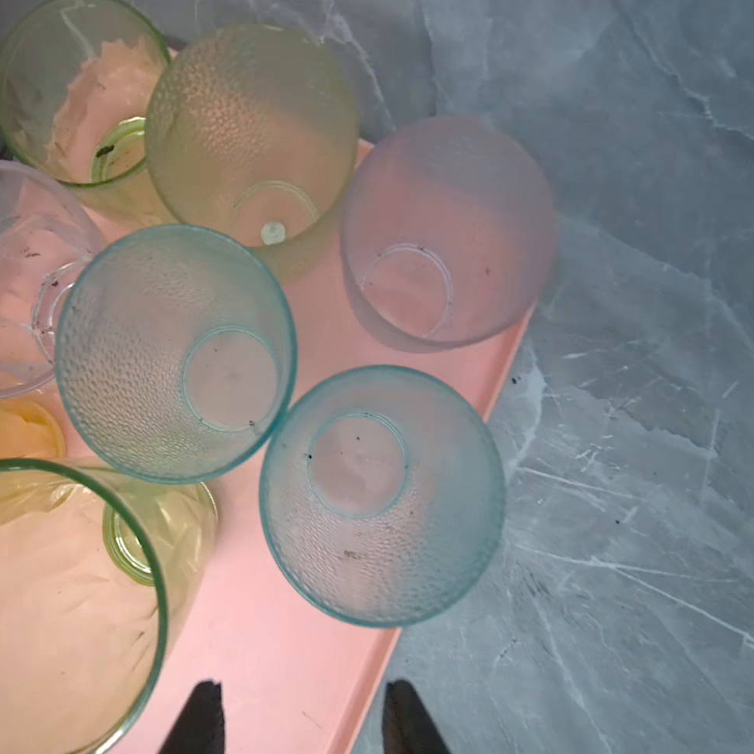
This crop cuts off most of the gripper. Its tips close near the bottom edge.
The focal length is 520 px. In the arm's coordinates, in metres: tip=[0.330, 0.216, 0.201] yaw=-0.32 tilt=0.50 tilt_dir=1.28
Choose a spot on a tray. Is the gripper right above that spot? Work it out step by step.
Tray: at (295, 666)
Going straight down, the gripper lands at: (320, 591)
Gap right in the picture ≈ -0.014 m
Gap up in the picture ≈ -0.070 m
Picture right, in the arm's axes = (cos(yaw), sin(yaw)) = (cos(-0.32), sin(-0.32)) = (0.949, -0.315)
Picture up, in the arm's axes = (-sin(yaw), cos(yaw)) = (0.315, 0.949)
Move = gap right × picture right + gap up × picture up = -0.014 × (0.949, -0.315) + (-0.070) × (0.315, 0.949) = (-0.035, -0.062) m
New position = tip + move = (0.330, 0.216) + (-0.035, -0.062) = (0.295, 0.154) m
Distance to move = √((-0.035)² + (-0.062)²) = 0.071 m
Lined up (within 0.02 m)? 0.071 ≥ 0.02, so no
